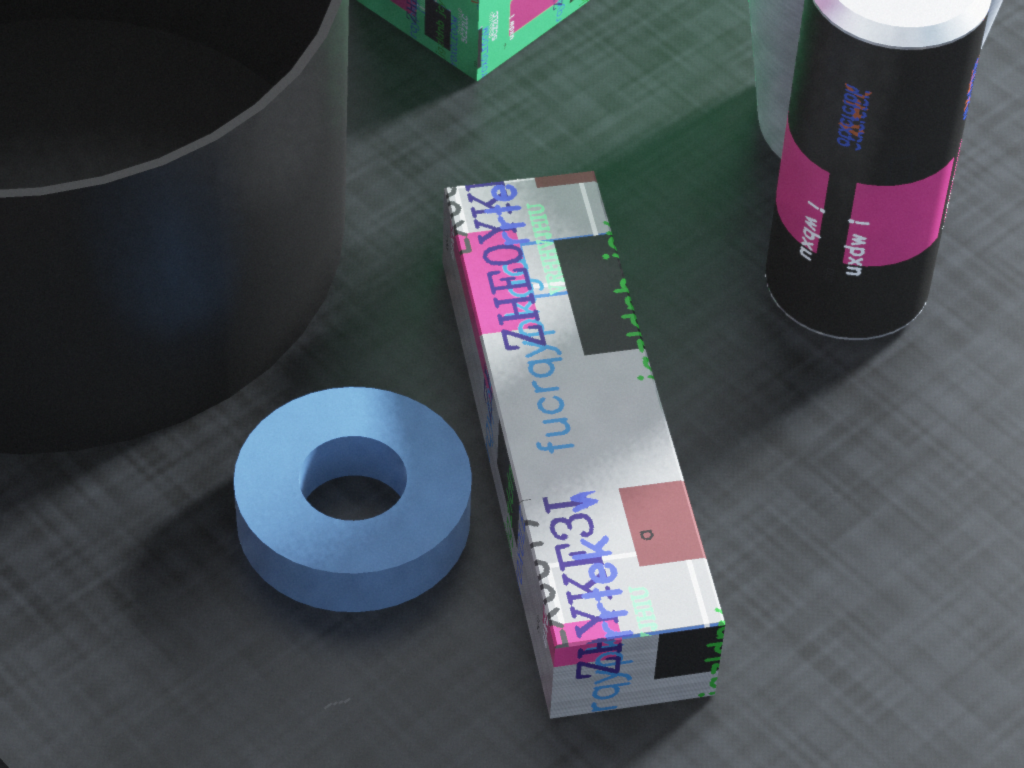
the box at (579,448) depth value (millimetres):
827
point (628,555) observed depth (millimetres):
802
farther one between point (293,545) and point (203,127):
point (203,127)
point (966,163) distance to camera (millimetres):
958
